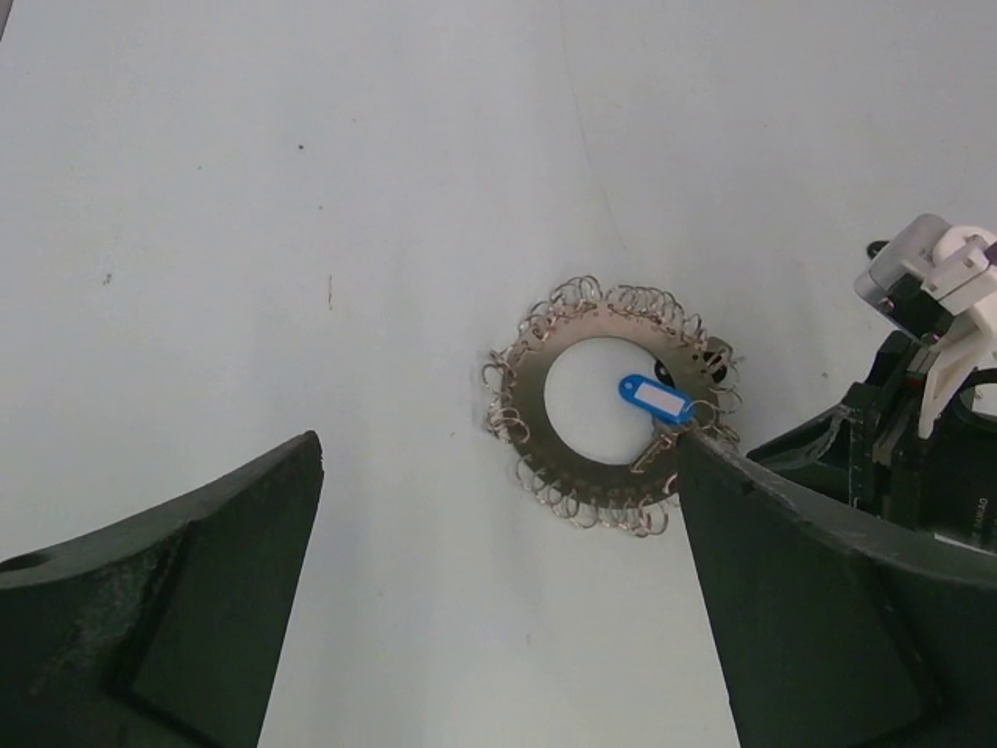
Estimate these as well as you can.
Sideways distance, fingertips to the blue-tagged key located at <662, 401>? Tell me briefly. 10.3 centimetres right.
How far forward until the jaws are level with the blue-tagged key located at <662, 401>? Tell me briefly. Around 15.1 centimetres to go.
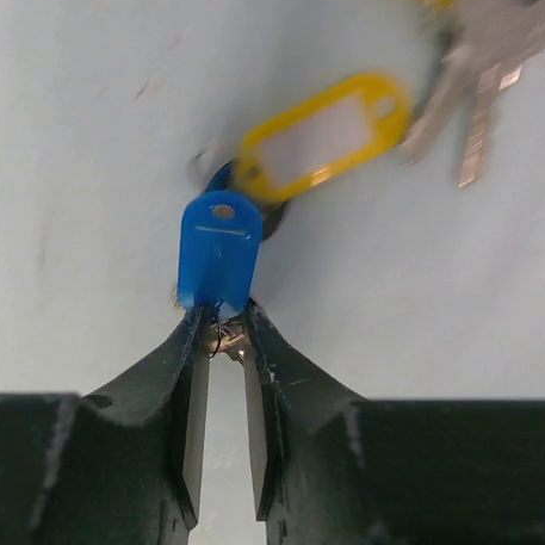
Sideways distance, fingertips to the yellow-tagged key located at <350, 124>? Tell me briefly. 3.4 centimetres right.
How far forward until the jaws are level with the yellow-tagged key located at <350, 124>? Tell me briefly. Around 2.7 centimetres to go.
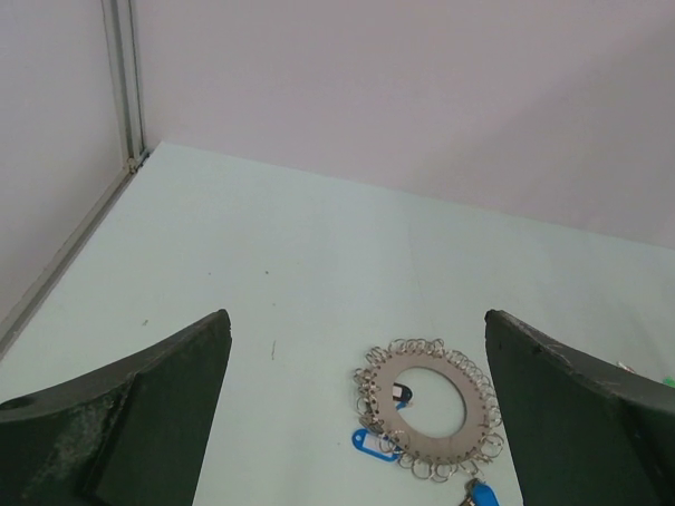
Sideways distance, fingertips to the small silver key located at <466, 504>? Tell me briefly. 10.1 centimetres right.
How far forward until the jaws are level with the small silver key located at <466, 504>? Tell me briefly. Around 0.6 centimetres to go.
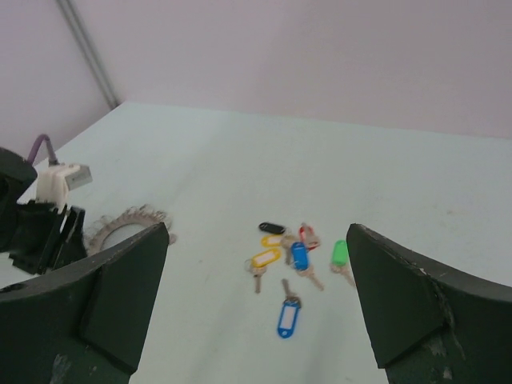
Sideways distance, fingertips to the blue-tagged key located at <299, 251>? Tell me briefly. 6.2 centimetres right.
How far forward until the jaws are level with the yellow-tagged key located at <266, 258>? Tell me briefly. Around 14.7 centimetres to go.
